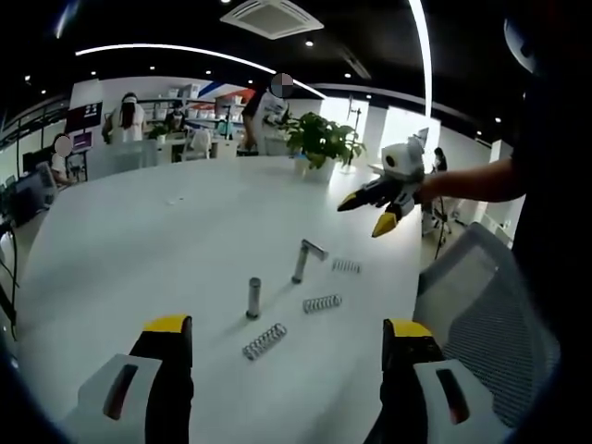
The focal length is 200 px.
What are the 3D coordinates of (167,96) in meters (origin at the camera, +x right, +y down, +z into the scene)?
(-2.791, -2.939, 2.898)

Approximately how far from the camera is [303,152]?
2.846 ft

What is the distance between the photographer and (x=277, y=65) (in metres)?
3.810

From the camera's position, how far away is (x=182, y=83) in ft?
9.853

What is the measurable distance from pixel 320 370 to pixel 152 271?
10.36 inches

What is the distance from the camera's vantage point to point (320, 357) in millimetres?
176

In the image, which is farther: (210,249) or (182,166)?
(182,166)

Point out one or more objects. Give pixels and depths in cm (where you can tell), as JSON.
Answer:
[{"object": "grey mesh chair", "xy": [481, 304]}, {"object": "potted plant", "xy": [318, 141], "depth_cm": 81.4}]

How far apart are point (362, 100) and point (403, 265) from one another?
18.200 feet

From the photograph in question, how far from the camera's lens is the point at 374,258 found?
37.3 cm

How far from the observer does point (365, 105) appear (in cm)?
427.5

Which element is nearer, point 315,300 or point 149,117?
point 315,300

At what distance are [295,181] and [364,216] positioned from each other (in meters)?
0.371

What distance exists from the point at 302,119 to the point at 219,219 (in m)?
0.702

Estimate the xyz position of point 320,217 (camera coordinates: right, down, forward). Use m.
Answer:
(0.070, -0.031, 0.516)

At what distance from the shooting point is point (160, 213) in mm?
393

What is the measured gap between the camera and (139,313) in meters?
0.167
